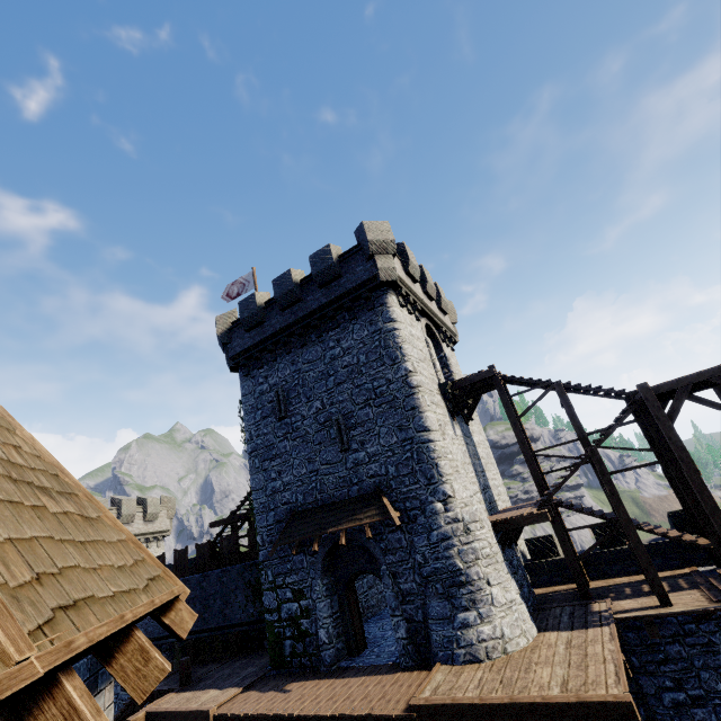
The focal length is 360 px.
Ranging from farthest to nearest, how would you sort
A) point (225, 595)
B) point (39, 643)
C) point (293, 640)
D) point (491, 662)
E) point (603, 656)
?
1. point (225, 595)
2. point (293, 640)
3. point (491, 662)
4. point (603, 656)
5. point (39, 643)

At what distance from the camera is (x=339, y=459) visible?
611 inches

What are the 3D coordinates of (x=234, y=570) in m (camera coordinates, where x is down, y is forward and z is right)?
(11.25, 19.30, -6.72)

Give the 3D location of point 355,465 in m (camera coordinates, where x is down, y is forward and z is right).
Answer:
(4.40, 15.06, -0.21)

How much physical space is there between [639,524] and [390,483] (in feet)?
30.6

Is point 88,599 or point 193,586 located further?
point 193,586

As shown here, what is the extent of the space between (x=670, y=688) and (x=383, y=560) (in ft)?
29.5

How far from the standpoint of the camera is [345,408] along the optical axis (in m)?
16.0

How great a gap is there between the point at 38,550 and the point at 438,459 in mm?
12266

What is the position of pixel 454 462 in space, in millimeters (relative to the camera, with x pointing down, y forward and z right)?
(3924, 13875, 3621)

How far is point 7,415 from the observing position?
3.93 meters

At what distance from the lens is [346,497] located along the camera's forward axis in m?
14.9

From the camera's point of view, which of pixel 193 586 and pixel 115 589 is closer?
pixel 115 589

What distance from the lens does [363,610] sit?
1844 cm

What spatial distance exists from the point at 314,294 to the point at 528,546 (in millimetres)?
16133

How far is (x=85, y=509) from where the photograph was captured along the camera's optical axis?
12.8 ft

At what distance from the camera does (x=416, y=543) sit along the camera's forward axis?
12945 millimetres

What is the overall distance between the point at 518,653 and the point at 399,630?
12.7 ft

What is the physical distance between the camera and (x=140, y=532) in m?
30.0

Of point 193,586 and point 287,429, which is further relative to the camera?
point 193,586

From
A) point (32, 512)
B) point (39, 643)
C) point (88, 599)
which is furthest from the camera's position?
point (32, 512)

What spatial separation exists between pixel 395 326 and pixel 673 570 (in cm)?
1487

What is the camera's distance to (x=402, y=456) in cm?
1410
